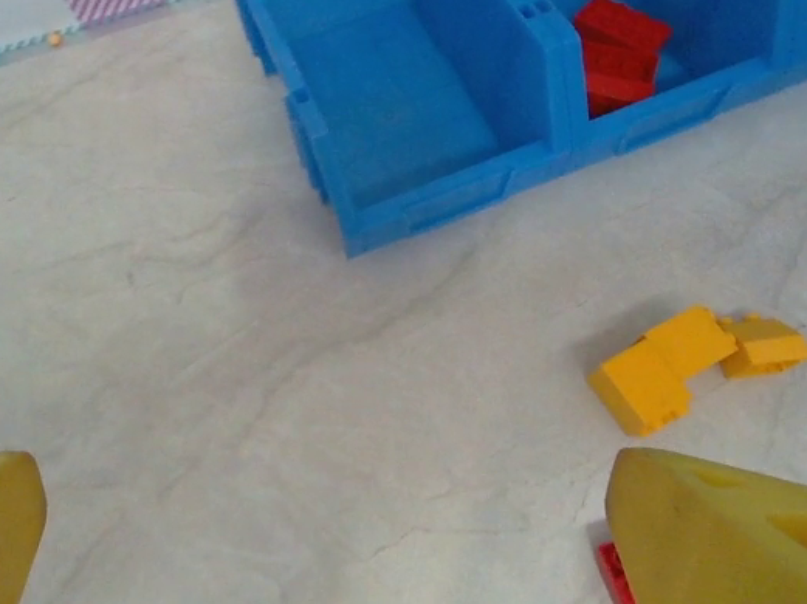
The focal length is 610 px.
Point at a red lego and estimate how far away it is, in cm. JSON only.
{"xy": [611, 22], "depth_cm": 45.5}
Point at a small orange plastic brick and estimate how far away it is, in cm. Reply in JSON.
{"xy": [772, 347], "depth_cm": 32.9}
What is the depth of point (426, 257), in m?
0.415
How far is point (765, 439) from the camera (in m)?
0.337
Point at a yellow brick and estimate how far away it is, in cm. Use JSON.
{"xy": [642, 391], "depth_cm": 32.8}
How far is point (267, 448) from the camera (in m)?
0.371
